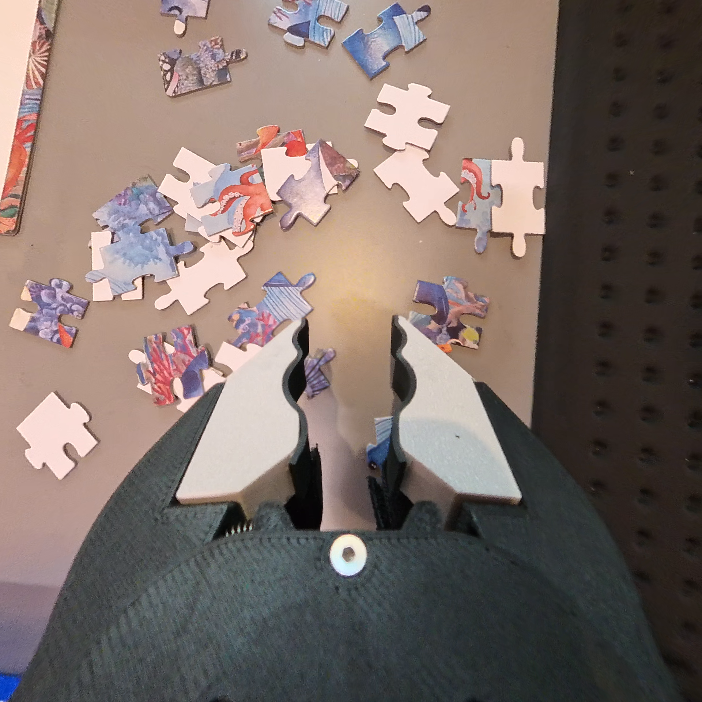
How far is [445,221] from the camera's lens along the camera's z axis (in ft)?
0.625

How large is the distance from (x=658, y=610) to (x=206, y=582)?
231mm

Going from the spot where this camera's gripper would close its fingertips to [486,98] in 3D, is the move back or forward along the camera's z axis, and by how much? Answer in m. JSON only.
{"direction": "forward", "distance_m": 0.044}

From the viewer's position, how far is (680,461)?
0.156 m

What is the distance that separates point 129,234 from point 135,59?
131mm

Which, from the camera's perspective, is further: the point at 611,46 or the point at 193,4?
the point at 193,4

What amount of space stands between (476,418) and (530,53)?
0.849 ft

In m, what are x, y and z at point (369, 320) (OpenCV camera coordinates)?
(0.012, -0.020, 0.190)

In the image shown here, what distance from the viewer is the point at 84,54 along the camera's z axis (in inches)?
8.34

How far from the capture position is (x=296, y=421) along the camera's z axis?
0.079 m

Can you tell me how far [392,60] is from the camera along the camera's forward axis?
0.200 meters

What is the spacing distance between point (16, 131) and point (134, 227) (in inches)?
4.68

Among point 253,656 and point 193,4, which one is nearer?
point 253,656

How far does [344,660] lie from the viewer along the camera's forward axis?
0.039m

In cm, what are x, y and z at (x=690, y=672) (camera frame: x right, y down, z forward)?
(17.2, 16.3, 14.9)

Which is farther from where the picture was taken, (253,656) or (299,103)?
(299,103)

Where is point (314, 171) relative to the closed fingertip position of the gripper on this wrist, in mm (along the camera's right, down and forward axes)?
(-24, -103, 43)

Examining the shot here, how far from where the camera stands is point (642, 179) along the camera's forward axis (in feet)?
0.547

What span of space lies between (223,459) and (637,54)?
0.975 feet

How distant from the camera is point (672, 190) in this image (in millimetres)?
165

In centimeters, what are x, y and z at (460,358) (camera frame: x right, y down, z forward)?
(6.9, 0.5, 18.5)

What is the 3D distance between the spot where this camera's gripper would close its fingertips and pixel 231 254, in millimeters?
103

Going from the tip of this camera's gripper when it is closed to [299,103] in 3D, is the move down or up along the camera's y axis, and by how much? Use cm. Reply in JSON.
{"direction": "up", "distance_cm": 15.5}

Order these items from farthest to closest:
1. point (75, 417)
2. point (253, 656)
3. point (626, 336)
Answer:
point (75, 417) > point (626, 336) > point (253, 656)

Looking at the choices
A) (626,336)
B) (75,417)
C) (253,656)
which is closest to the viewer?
(253,656)

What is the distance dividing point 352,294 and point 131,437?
173mm

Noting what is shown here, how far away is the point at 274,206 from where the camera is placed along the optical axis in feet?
0.656
